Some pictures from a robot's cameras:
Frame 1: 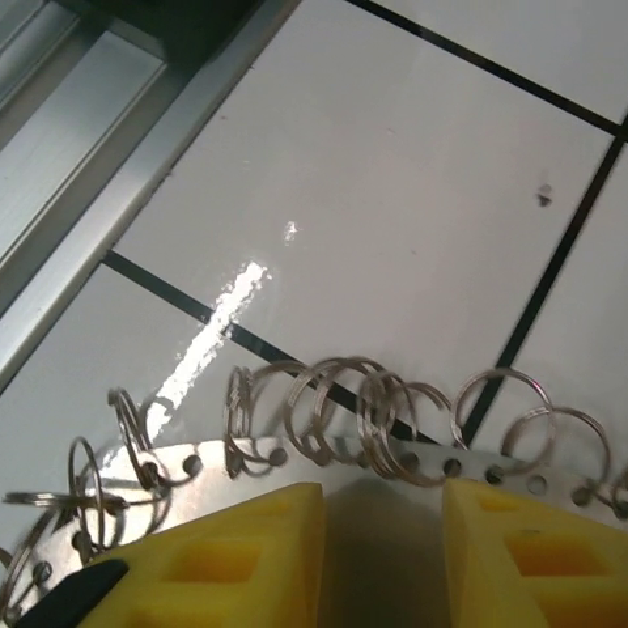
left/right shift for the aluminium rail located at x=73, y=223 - Left 78 mm
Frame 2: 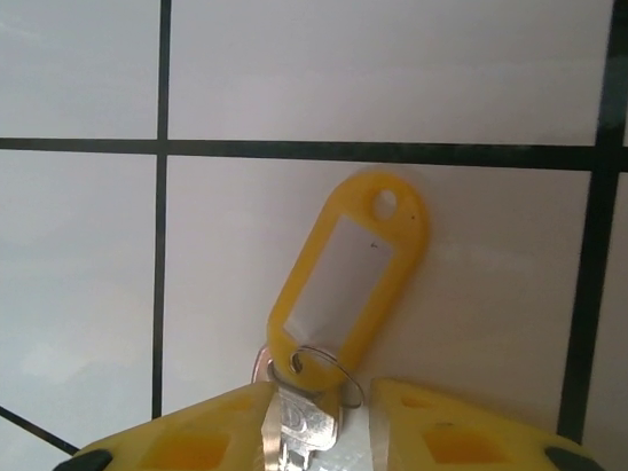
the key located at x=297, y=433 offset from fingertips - Left 6 mm / down 13 mm / forward 3 mm
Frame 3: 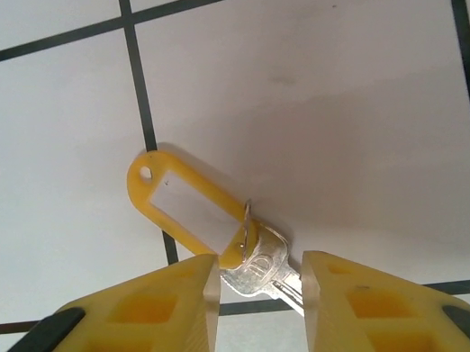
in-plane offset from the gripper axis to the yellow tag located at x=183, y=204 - Left 25 mm / up 1 mm
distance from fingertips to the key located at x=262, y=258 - 20 mm
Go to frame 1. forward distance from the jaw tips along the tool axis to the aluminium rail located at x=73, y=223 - 59 mm
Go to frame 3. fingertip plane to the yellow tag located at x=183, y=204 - 27 mm
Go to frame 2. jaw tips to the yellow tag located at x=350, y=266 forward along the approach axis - 14 mm
